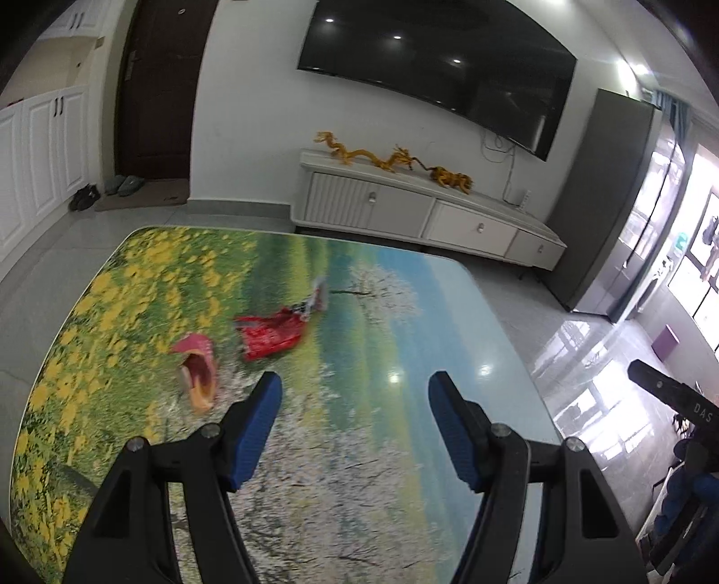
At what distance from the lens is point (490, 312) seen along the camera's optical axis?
1.283 feet

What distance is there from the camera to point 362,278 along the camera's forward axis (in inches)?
14.68

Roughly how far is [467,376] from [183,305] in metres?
0.32

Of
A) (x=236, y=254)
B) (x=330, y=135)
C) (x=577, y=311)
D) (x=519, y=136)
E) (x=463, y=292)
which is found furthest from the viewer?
(x=577, y=311)

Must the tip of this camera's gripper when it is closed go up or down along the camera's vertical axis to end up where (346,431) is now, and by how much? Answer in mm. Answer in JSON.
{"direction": "down", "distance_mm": 70}

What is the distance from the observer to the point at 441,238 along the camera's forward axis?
1377 millimetres

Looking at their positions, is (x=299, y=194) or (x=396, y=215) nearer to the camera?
(x=299, y=194)

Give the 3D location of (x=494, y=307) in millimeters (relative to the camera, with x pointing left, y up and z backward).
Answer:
(-735, -26, -1326)

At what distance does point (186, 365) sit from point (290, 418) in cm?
9.7

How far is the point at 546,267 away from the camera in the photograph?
1.64 metres

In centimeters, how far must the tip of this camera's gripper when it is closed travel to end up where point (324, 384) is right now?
11.7

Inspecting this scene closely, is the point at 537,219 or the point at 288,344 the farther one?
the point at 537,219

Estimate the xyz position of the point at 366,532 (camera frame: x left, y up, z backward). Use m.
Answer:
(-0.007, -0.162, -0.146)

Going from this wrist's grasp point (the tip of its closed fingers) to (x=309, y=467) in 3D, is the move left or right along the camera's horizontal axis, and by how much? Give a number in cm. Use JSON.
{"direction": "left", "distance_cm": 3.4}

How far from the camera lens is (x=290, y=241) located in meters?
0.40

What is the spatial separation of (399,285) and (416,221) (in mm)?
1000

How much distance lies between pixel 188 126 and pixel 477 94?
6.053 feet

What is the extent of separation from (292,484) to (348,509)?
0.04 meters

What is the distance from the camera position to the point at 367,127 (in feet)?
3.87

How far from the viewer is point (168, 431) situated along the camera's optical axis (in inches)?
6.39

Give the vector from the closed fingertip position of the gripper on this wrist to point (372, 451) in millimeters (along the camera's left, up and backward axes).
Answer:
(-14, -84, -68)

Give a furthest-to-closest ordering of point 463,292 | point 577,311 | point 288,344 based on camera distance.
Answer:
point 577,311 → point 463,292 → point 288,344

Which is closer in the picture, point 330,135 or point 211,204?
point 330,135

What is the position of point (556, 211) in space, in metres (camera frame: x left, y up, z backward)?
(-1.554, 0.710, -1.637)

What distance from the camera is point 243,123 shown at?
3.473 ft

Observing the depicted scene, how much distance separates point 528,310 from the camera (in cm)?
141.7

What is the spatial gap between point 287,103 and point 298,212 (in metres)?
0.57
